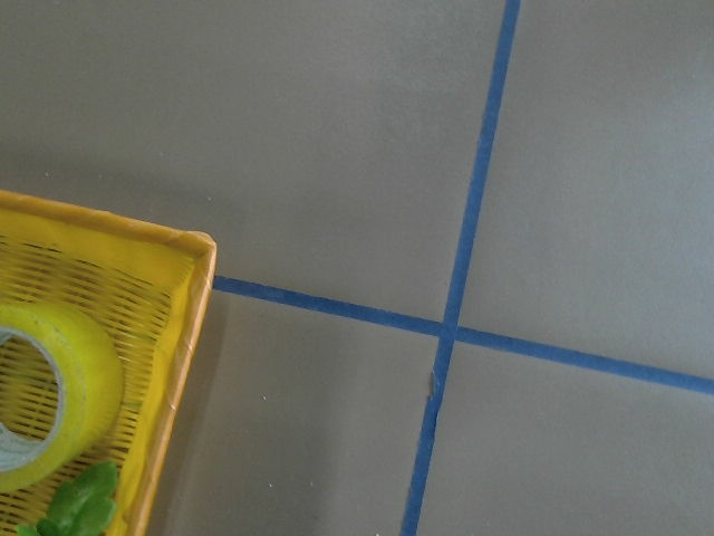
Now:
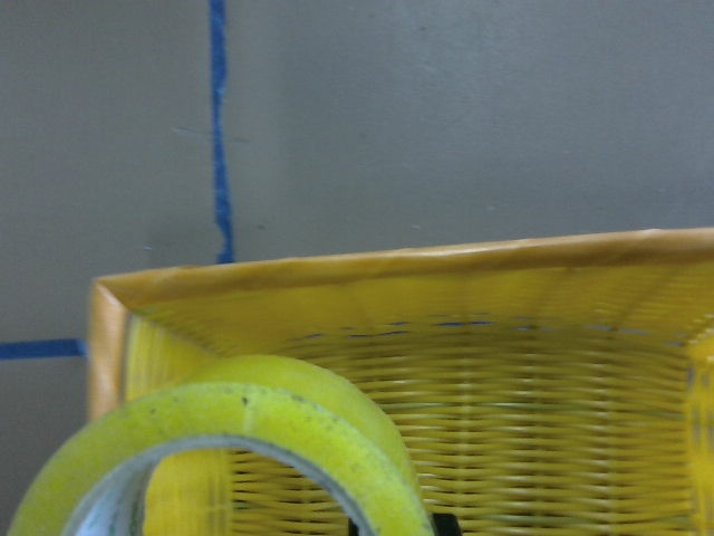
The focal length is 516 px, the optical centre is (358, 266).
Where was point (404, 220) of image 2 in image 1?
[40, 167]
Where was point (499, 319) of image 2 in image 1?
[63, 251]
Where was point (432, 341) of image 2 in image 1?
[18, 254]
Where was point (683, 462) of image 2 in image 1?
[149, 373]
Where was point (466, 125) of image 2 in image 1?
[104, 114]
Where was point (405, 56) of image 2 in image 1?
[80, 50]
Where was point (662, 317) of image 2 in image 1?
[153, 276]
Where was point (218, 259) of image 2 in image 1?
out of view
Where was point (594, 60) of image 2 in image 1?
[201, 97]
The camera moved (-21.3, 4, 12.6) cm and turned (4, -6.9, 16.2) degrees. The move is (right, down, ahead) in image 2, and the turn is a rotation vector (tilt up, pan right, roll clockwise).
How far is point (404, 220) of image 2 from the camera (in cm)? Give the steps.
Match in image 1: (40, 167)
Lens distortion: small
Without the rotation = (40, 167) rotated by (-4, 6.9, -16.2) degrees = (112, 286)
Disparity in x = 112 - 404 = -292 px
Pixels from centre = 112 - 358 = -246 px
Depth = (focal length × move right - pixels from centre × move ahead) / disparity = (516 × (-21.3) - (-246) × 12.6) / (-292) = (-10990.8 - (-3099.6)) / (-292) = -7891.2 / (-292) = 27.0 cm
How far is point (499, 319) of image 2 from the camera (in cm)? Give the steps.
Match in image 1: (63, 251)
Lens distortion: small
Without the rotation = (63, 251) rotated by (-4, 6.9, -16.2) degrees = (150, 357)
Disparity in x = 150 - 499 = -349 px
Pixels from centre = 150 - 358 = -208 px
Depth = (focal length × move right - pixels from centre × move ahead) / disparity = (516 × (-21.3) - (-208) × 12.6) / (-349) = (-10990.8 - (-2620.8)) / (-349) = -8370 / (-349) = 24.0 cm
